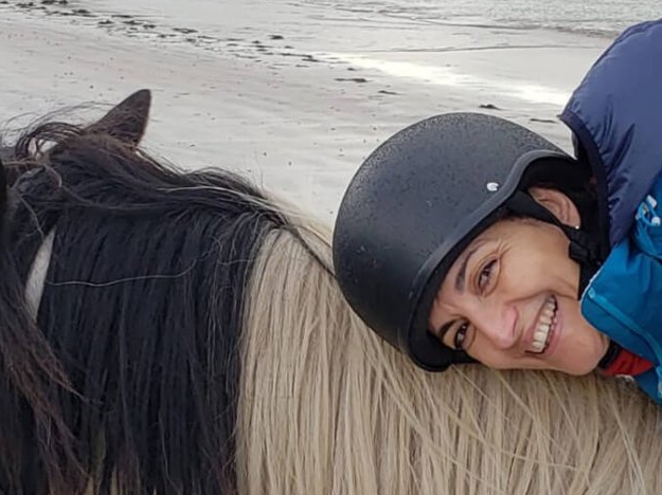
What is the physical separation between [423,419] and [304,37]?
48.4 ft

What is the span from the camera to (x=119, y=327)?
2004 mm

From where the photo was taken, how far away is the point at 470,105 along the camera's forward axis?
37.2 feet

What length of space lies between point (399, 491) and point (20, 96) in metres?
9.46

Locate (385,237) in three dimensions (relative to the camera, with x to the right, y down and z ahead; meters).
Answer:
(0.08, -0.01, 1.76)

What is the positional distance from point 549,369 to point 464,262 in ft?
0.87

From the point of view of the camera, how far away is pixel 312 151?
30.2 feet

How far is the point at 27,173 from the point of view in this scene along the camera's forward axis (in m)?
2.11

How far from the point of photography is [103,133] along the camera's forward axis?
2.23 meters

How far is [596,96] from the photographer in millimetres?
1789

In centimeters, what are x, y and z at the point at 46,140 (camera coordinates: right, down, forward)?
(-51, -19, 221)

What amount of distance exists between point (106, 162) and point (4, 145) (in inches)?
10.0

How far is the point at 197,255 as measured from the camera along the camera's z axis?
204cm

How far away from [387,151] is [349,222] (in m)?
0.12

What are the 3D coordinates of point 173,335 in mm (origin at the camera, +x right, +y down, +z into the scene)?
(-253, 142, 2000)

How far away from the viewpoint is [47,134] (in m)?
2.21

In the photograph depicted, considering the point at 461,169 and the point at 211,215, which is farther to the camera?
the point at 211,215

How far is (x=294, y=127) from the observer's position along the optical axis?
1007 centimetres

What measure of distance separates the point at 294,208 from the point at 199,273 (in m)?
0.23
